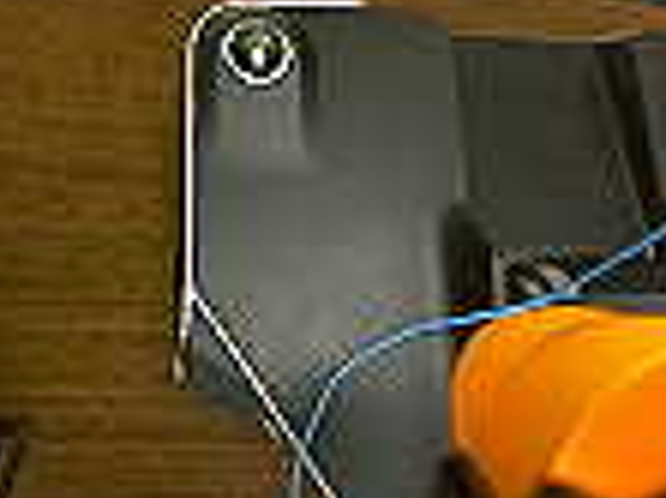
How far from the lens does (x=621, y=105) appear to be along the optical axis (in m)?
0.529

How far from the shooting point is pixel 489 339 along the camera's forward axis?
0.178 m

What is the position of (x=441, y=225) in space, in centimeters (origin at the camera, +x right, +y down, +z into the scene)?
(8.8, -2.0, 43.5)

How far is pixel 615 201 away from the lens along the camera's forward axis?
0.518 meters

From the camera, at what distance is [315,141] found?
0.441 meters

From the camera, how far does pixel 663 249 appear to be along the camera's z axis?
0.479 metres

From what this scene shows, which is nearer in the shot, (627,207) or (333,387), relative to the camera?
(333,387)

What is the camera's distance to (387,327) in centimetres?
40.6

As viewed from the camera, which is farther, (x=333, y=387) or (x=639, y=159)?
(x=639, y=159)

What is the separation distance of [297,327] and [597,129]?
370 mm

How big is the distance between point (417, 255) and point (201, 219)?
6.58 inches

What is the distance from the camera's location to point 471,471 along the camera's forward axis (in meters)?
0.132

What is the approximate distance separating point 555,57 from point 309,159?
30.0cm

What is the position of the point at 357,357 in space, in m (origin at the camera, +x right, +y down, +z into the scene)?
(0.017, 0.076, 0.382)

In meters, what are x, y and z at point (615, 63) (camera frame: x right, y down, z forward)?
(0.290, -0.191, 0.533)

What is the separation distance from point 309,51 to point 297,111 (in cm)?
5.5

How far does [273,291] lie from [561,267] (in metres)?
0.213

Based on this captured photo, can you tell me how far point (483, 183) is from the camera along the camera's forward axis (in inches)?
19.62

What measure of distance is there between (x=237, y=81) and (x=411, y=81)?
0.481ft

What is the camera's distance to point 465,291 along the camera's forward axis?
419mm
